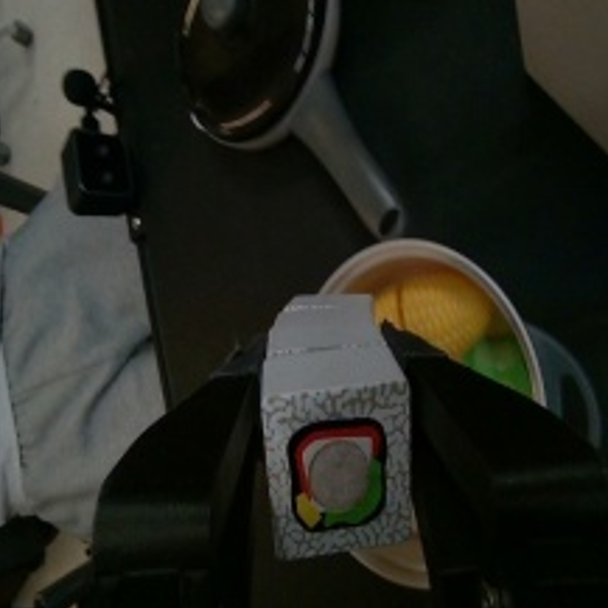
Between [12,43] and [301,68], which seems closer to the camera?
[301,68]

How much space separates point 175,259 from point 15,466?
0.461 m

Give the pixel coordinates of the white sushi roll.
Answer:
(337, 474)

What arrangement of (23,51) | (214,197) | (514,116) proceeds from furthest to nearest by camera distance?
1. (23,51)
2. (214,197)
3. (514,116)

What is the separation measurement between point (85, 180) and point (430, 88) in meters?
0.256

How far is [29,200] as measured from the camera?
2.485 feet

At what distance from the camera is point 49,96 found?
1.519 meters

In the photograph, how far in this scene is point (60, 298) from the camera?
604 millimetres

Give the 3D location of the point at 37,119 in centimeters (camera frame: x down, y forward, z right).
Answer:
(-49.3, 154.5, -94.6)

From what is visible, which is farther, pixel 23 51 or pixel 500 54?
pixel 23 51

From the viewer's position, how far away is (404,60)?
256 millimetres

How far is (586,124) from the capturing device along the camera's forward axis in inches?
7.97

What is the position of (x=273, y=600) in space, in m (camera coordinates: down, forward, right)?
(0.152, 0.300, -0.021)

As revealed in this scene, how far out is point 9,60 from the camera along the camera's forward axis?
5.435ft

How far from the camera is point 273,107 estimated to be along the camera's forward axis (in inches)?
10.42

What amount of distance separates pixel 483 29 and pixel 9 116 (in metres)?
1.898

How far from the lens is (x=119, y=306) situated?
58.4 cm

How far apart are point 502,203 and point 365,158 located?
0.246ft
